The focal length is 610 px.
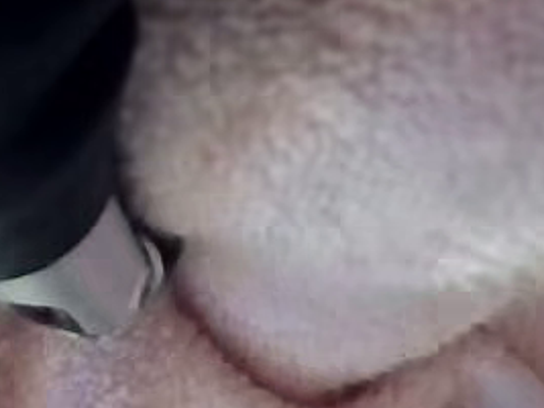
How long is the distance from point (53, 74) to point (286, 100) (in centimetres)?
3.2

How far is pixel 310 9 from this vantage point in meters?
0.079

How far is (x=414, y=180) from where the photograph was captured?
0.088 m

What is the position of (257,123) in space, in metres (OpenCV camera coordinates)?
(-0.002, -0.011, 0.082)

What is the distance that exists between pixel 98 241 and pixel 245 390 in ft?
0.118

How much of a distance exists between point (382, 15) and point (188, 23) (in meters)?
0.024

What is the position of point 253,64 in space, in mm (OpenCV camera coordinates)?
(-3, -18, 80)

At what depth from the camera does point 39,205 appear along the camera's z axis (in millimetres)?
66

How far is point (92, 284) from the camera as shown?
74mm

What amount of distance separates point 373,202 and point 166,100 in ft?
0.104

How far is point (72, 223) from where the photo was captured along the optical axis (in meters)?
0.070

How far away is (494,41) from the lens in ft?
0.277

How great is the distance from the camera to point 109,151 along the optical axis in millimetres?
73

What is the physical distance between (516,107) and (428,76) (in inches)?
0.55

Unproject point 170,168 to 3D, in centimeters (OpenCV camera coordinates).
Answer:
(-1.4, -0.5, 8.2)

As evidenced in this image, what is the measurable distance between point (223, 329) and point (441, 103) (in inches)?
1.71

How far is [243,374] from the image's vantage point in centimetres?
9.5

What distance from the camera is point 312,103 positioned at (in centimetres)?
8.2
